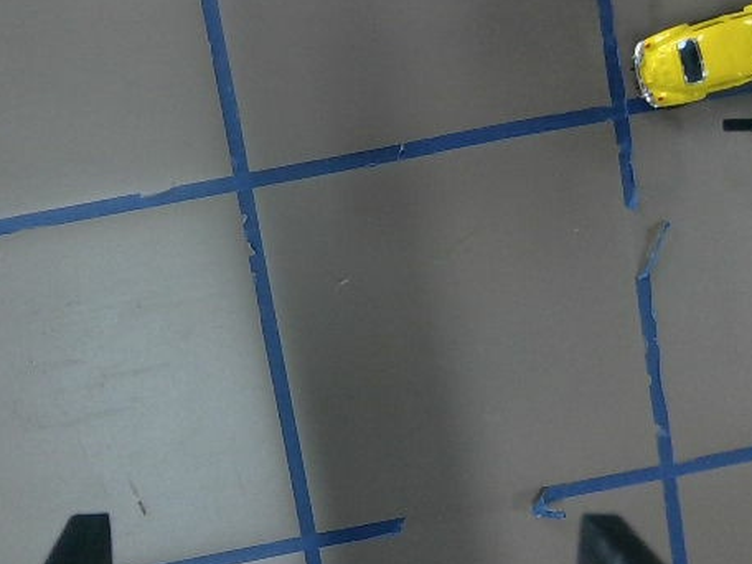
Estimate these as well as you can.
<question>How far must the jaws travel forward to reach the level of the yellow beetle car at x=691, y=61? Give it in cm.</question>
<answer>31.0 cm</answer>
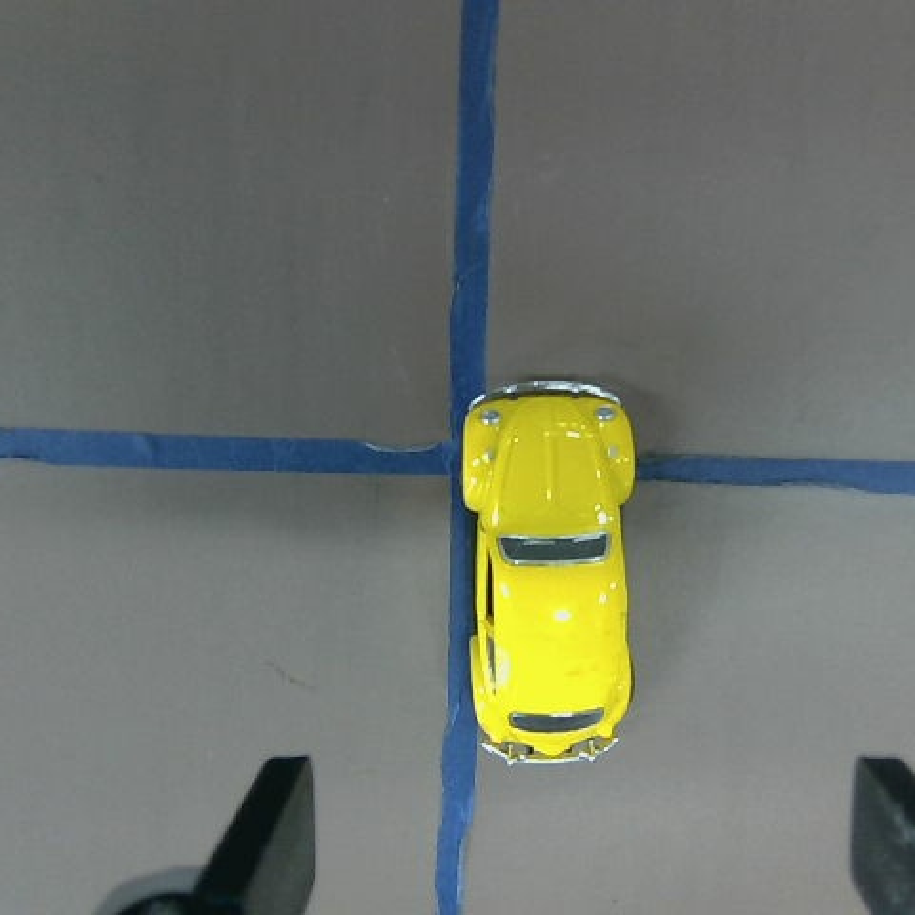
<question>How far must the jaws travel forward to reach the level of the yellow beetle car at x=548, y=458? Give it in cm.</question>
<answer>8.0 cm</answer>
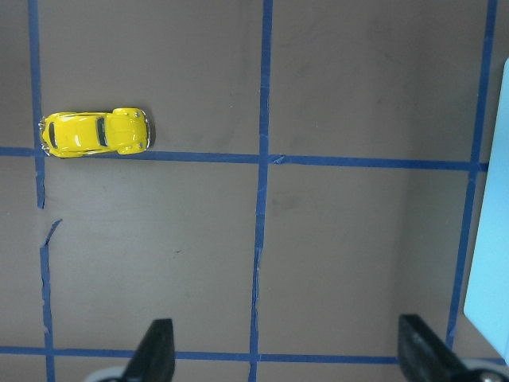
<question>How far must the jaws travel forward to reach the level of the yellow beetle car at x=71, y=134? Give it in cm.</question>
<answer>21.7 cm</answer>
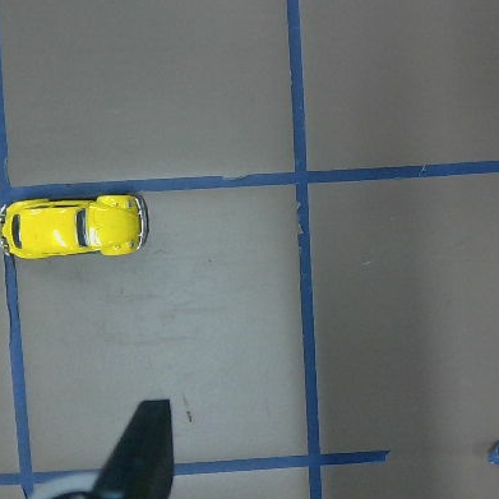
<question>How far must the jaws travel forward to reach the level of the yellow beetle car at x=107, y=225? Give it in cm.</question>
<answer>30.0 cm</answer>
